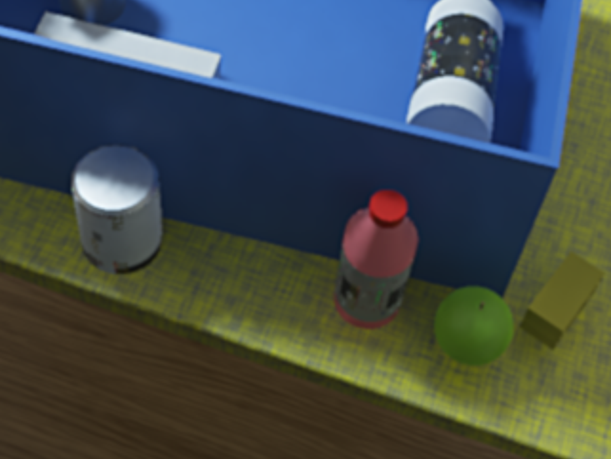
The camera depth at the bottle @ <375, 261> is 99.0 cm.
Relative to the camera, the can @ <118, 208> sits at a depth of 100.9 cm.
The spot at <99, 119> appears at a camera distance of 102.5 cm.
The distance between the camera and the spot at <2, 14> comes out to 125.4 cm.
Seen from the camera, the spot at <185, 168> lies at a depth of 105.7 cm.
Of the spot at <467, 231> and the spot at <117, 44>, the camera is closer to the spot at <467, 231>.
